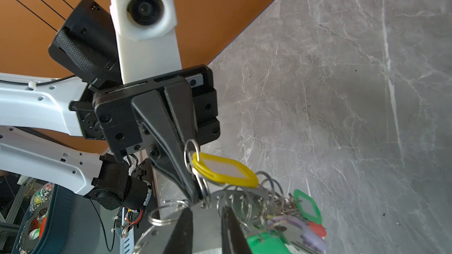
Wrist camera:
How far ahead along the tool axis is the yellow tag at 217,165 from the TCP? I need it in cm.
Around 2.0 cm to go.
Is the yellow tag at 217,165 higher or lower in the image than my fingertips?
The yellow tag at 217,165 is higher in the image.
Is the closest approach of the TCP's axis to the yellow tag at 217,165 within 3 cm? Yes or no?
Yes
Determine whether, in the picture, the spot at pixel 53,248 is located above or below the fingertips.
In the picture, the spot at pixel 53,248 is below the fingertips.
